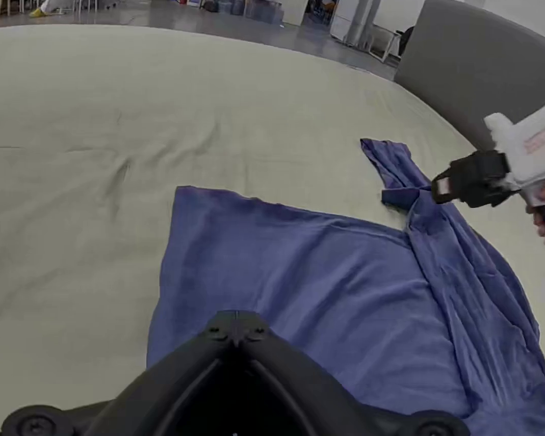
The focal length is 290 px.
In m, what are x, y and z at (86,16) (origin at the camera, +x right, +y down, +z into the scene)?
(-2.634, -2.895, 2.869)

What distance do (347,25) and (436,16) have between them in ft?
18.943

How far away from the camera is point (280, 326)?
0.810 ft

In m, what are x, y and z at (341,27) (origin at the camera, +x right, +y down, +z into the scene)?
(1.738, -4.371, 5.661)

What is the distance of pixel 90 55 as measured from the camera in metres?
0.560

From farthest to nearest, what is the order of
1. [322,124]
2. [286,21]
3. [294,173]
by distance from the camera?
[286,21], [322,124], [294,173]

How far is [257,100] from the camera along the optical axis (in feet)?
1.909

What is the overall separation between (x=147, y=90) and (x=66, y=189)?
305mm

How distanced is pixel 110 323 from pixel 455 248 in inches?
17.87

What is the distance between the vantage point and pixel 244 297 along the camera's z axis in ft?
0.843

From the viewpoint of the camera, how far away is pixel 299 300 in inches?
10.65

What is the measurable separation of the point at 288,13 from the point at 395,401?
7497mm

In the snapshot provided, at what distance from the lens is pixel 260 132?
483 millimetres

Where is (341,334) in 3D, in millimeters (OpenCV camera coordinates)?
(66, 111, 259)

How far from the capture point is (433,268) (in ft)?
1.162

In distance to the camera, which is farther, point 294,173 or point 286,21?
point 286,21

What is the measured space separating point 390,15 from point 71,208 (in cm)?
871.2

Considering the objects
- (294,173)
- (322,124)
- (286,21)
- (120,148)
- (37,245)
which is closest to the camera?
(37,245)

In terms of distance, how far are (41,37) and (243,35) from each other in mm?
3790

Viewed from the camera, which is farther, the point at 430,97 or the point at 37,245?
the point at 430,97

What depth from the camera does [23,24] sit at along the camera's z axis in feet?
7.245

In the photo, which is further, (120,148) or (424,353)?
(120,148)

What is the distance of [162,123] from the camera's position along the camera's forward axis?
1.376 ft
